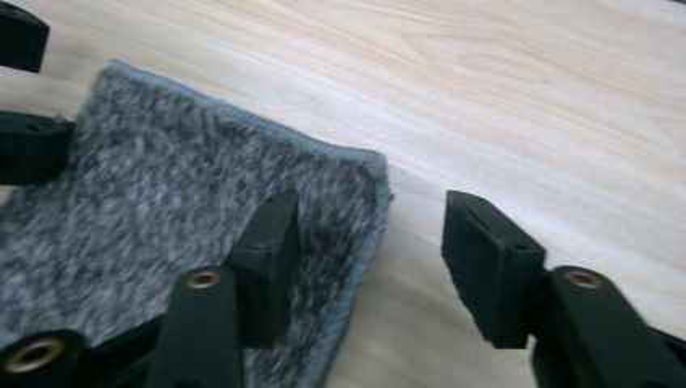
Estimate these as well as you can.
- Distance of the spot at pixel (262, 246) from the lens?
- 0.069 metres
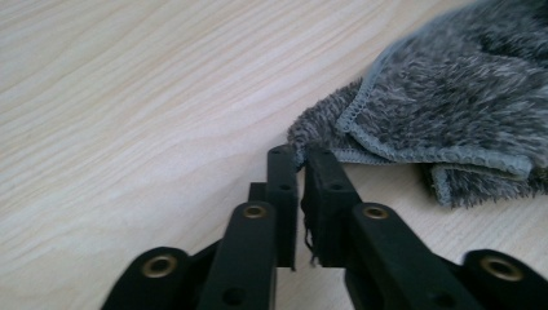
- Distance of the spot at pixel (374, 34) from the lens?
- 0.171 metres
